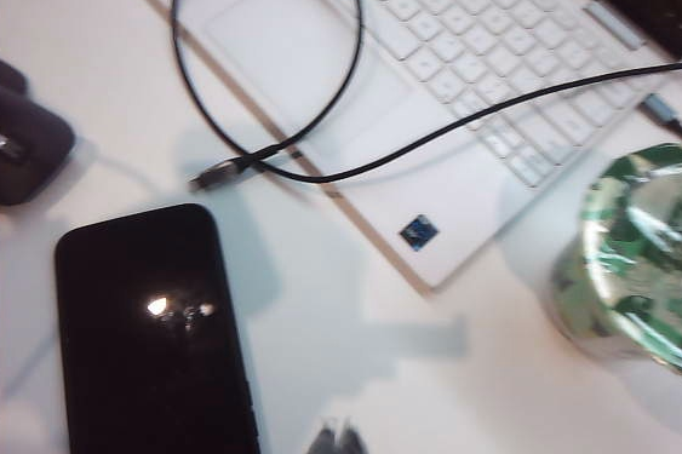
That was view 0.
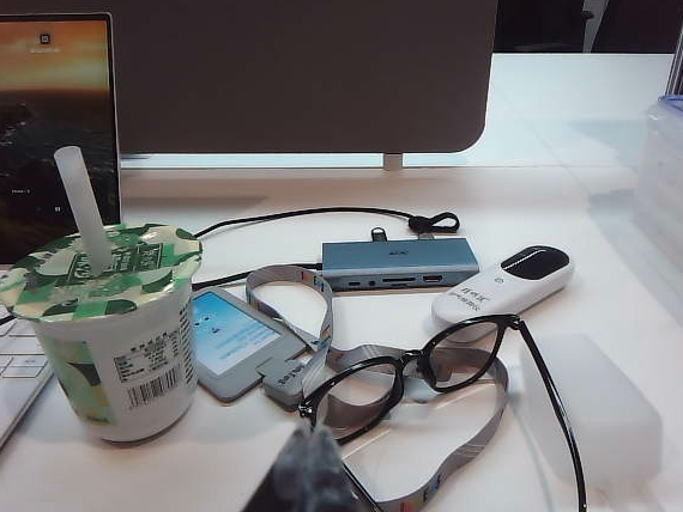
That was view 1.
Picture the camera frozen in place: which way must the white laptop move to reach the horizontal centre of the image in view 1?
right
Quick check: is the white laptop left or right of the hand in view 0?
right
